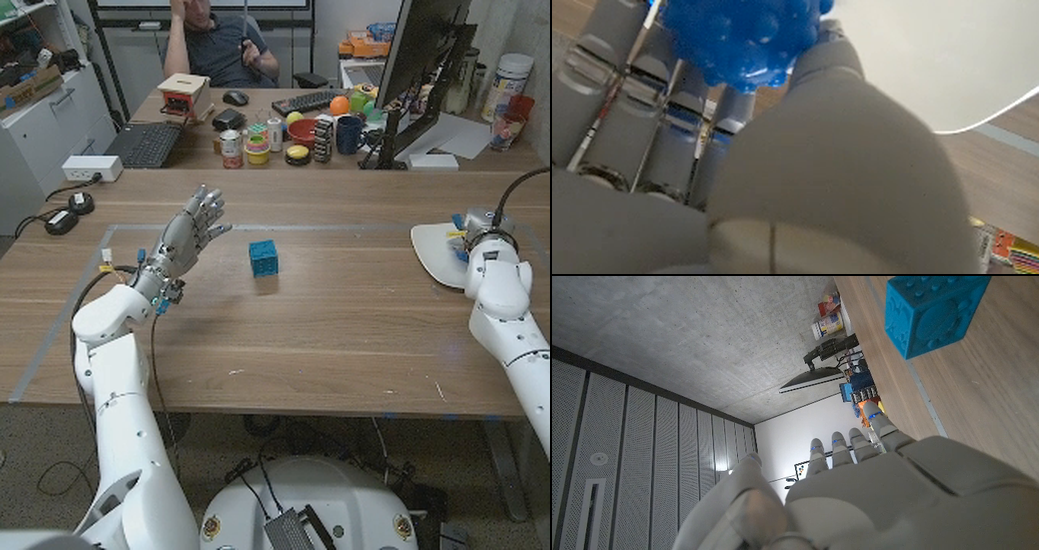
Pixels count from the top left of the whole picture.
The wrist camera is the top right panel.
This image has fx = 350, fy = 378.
need distance pixel 993,165 to pixel 1027,104
(A) 118.7 cm (B) 11.3 cm (C) 54.2 cm (D) 24.7 cm
B
Along the viewing direction, how far away is pixel 738,57?
(A) 2.3 cm (B) 10.0 cm (C) 4.8 cm (D) 1.1 cm
B
which one is more distant pixel 990,89 or pixel 1031,127
(A) pixel 990,89 (B) pixel 1031,127
B
